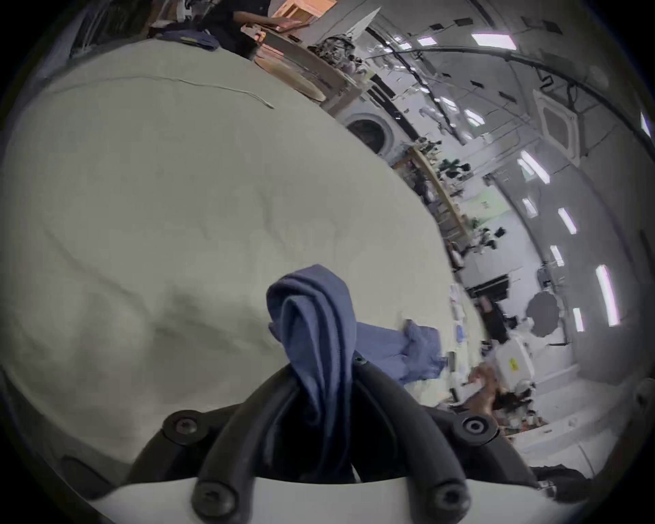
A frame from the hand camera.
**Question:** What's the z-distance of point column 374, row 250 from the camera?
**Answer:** 481 mm.

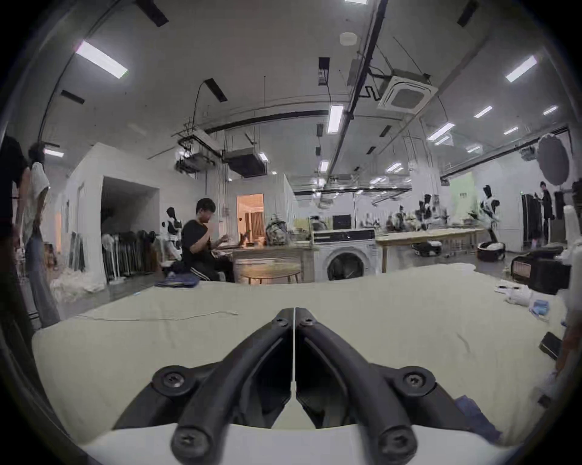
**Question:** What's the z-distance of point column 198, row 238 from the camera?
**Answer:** 1646 mm.

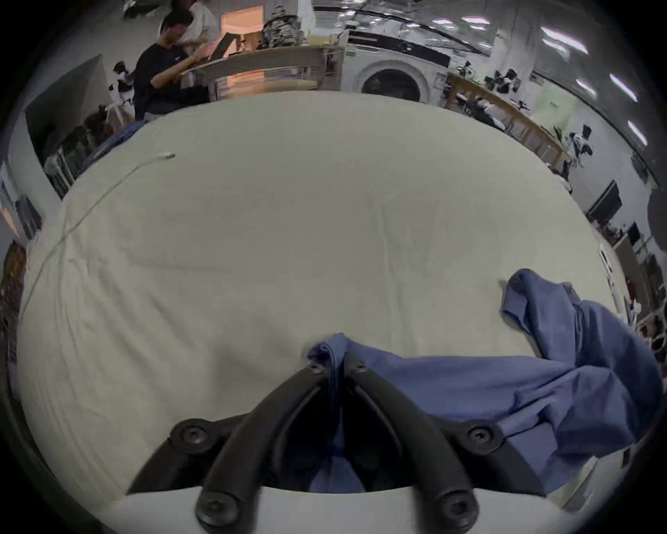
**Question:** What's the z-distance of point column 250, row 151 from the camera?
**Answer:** 212 mm.

